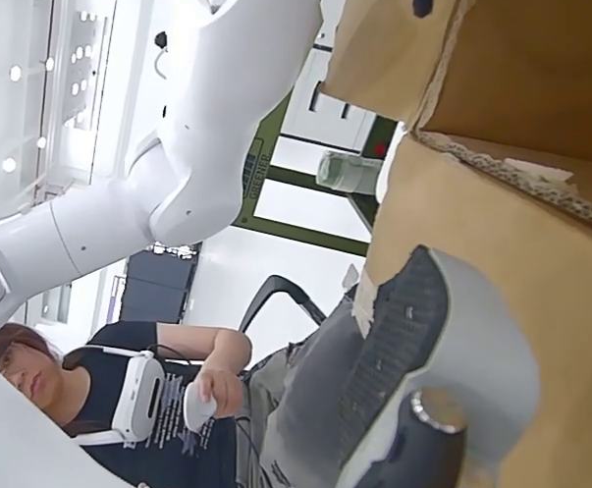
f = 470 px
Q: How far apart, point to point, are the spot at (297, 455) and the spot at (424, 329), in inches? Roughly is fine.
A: 29
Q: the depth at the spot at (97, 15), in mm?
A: 6132
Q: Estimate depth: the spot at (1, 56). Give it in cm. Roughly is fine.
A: 525
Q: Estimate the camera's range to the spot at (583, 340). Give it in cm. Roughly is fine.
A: 15
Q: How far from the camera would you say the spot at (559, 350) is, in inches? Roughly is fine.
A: 6
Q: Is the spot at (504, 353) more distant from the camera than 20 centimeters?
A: no
